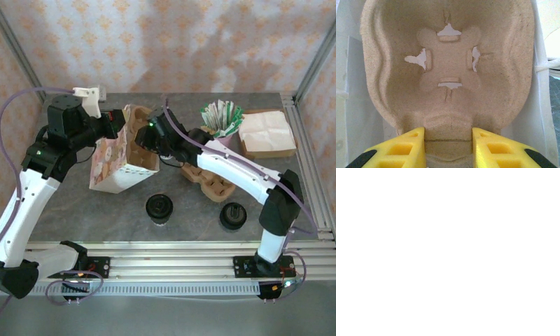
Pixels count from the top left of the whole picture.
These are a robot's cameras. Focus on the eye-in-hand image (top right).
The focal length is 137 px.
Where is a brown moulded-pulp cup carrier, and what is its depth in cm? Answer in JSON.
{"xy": [448, 70], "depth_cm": 12.1}
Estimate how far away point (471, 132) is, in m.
0.09
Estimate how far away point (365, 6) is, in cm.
8.0
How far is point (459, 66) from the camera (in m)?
0.12
